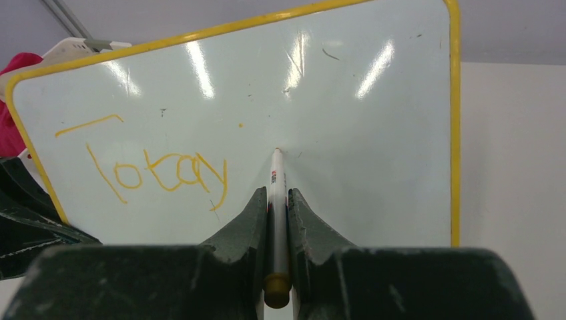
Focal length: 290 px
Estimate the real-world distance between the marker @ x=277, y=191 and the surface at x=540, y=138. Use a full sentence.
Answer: Measured in 3D, the distance from the marker @ x=277, y=191 to the surface at x=540, y=138 is 411 mm.
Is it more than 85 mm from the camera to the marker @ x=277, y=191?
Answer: yes
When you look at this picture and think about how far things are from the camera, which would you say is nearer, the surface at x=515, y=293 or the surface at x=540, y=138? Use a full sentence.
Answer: Checking the surface at x=515, y=293 against the surface at x=540, y=138, the one with less depth is the surface at x=515, y=293.
